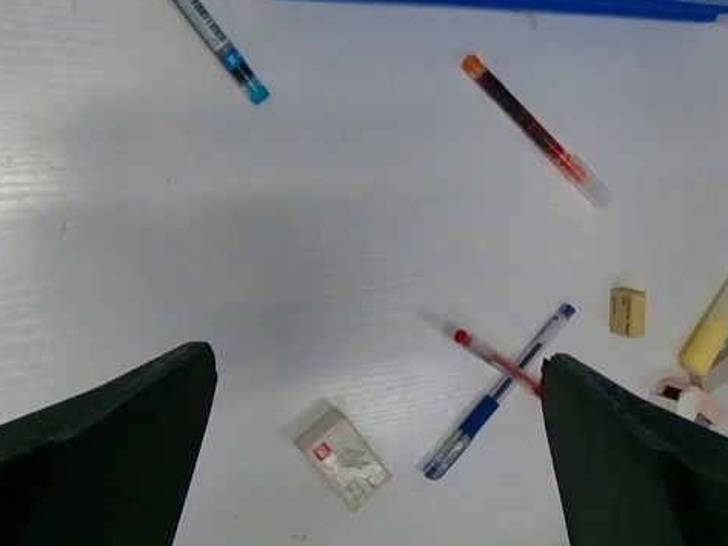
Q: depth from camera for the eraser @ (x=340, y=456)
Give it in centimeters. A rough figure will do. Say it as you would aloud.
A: thirty-four centimetres
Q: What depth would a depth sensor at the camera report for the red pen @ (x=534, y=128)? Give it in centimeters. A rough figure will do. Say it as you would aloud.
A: thirty-seven centimetres
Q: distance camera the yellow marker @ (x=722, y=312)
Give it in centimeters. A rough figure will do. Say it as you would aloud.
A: forty-six centimetres
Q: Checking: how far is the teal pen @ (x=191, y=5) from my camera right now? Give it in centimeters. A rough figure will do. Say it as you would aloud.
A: twenty-eight centimetres
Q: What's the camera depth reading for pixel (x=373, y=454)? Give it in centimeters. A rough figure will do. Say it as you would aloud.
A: thirty-five centimetres
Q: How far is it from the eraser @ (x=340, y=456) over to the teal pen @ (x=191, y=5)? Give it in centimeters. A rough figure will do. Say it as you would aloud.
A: twenty-four centimetres
